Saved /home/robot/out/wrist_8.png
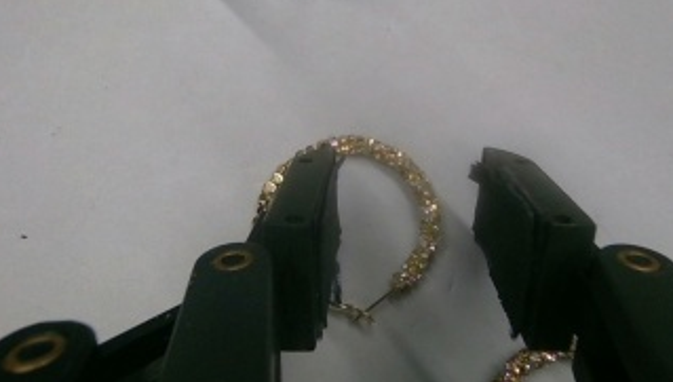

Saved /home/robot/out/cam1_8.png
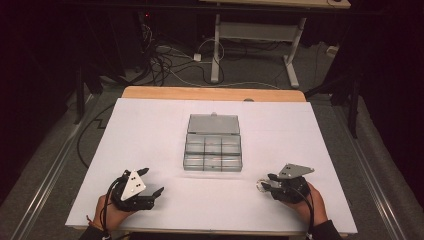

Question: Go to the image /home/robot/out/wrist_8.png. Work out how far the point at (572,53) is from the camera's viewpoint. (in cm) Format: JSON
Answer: {"result_cm": 13.6}

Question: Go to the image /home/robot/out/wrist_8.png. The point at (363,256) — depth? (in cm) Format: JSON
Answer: {"result_cm": 11.0}

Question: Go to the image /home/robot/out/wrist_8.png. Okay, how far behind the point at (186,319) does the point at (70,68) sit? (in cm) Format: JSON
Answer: {"result_cm": 7.5}

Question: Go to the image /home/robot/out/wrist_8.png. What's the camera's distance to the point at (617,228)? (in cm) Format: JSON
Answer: {"result_cm": 11.2}

